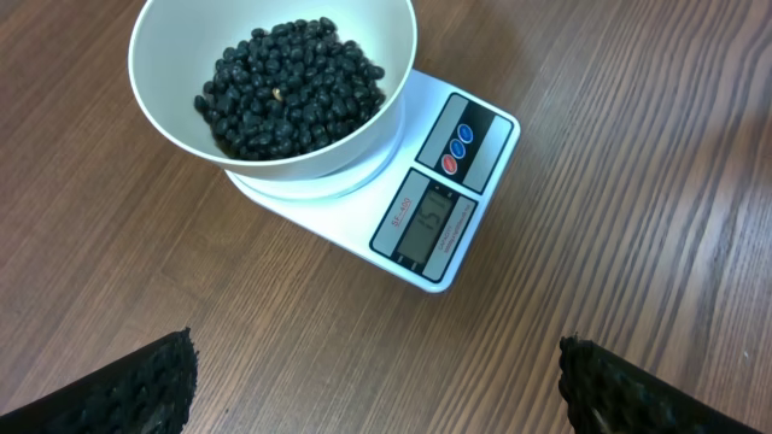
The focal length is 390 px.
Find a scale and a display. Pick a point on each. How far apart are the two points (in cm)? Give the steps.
Scale: at (398, 206), depth ≈ 27.9 cm
Display: at (416, 245), depth ≈ 27.4 cm
Difference across the image ≈ 3.0 cm
Depth difference = 27.9 - 27.4 = 0.5 cm
Distance = √(difference across the image² + depth difference²) = √(3.0² + 0.5²) = 3.0 cm
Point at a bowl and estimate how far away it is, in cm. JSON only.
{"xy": [186, 29], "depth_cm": 25.8}
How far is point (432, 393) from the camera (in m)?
0.26
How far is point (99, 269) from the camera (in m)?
0.29
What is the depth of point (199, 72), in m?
0.27
